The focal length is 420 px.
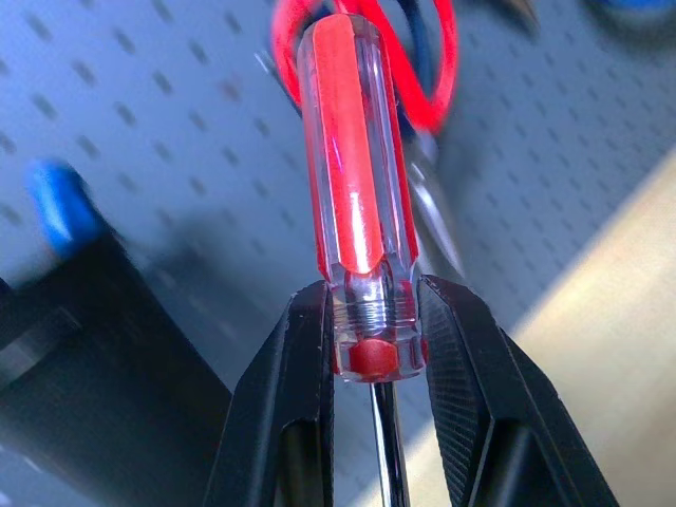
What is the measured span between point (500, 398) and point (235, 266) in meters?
0.192

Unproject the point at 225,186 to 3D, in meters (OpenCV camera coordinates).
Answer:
(-0.059, -0.038, 0.223)

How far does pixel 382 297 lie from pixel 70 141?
175 millimetres

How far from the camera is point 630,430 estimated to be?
0.240m

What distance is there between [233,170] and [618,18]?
1.003ft

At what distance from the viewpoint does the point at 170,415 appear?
14.7cm

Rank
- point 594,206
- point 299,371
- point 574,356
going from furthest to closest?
1. point 594,206
2. point 574,356
3. point 299,371

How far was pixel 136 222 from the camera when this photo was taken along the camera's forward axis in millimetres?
210

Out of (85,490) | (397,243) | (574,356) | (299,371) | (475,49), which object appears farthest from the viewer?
(574,356)

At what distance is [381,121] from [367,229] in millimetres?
29

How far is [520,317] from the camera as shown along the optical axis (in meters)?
0.336

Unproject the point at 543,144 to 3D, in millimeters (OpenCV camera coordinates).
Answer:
(155, -83, 303)

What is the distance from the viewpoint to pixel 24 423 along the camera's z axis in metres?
0.125

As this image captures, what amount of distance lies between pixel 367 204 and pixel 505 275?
25.2 cm

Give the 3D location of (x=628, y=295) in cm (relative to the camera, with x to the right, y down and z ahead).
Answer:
(21.7, 2.9, 29.9)

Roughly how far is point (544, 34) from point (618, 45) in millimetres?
77

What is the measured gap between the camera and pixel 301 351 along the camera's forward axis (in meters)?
0.072

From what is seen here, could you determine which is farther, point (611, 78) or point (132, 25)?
point (611, 78)

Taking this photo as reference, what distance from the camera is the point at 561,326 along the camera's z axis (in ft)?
1.032

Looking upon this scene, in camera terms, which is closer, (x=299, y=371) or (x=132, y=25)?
(x=299, y=371)

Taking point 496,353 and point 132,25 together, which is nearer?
point 496,353

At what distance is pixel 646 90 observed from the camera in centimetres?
33.3

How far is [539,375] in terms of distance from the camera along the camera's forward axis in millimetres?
67
